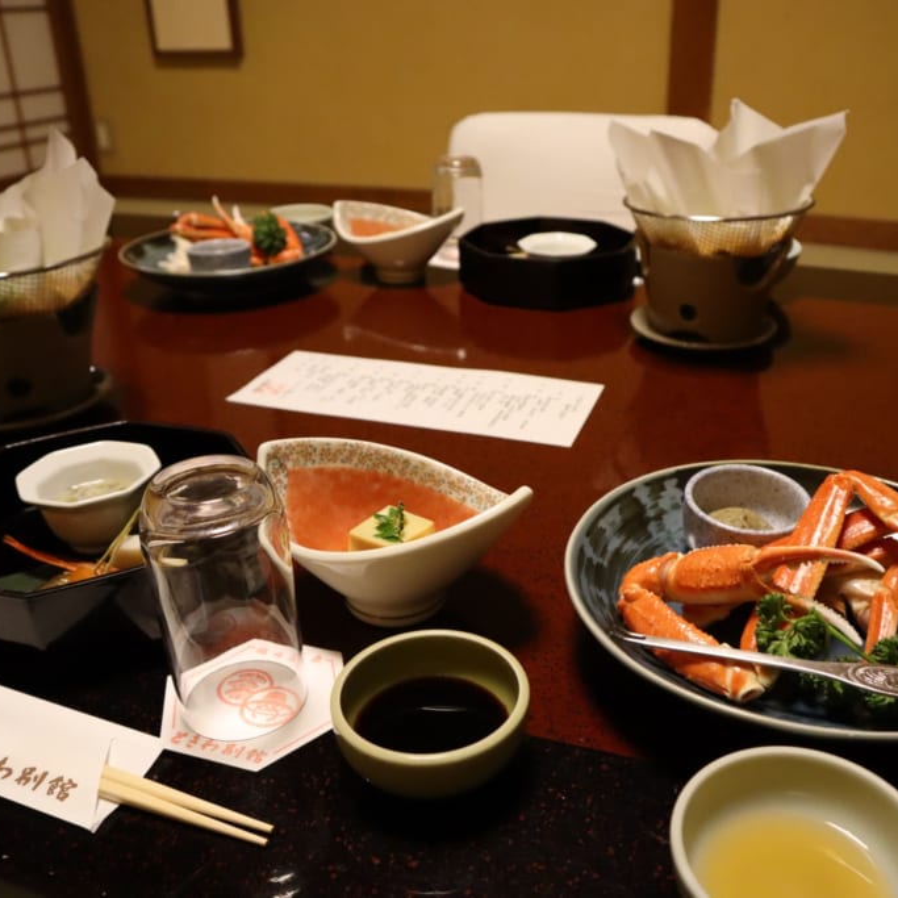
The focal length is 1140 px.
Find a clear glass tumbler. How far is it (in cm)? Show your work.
Location: (224, 596)
Edge pixels: (203, 455), (250, 738)
Size in the image = sqrt((250 - 203)**2 + (738 - 455)**2) = 287 px
Actual size ~ 10.9 cm
Distance = focal length * actual size / size in the image = 1140 * 10.9 / 287 = 43.3 cm
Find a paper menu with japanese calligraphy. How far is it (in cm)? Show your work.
Location: (426, 396)
Edge pixels: (229, 396), (589, 412)
Size in the image = sqrt((589 - 229)**2 + (412 - 396)**2) = 360 px
Actual size ~ 21.5 cm
Distance = focal length * actual size / size in the image = 1140 * 21.5 / 360 = 68.1 cm
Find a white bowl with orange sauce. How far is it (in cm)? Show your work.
Location: (367, 489)
Edge pixels: (258, 462), (484, 554)
Size in the image = sqrt((484 - 258)**2 + (554 - 462)**2) = 244 px
Actual size ~ 10.4 cm
Distance = focal length * actual size / size in the image = 1140 * 10.4 / 244 = 48.6 cm
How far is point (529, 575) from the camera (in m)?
0.495
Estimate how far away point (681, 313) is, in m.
0.727
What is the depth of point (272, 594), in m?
0.447
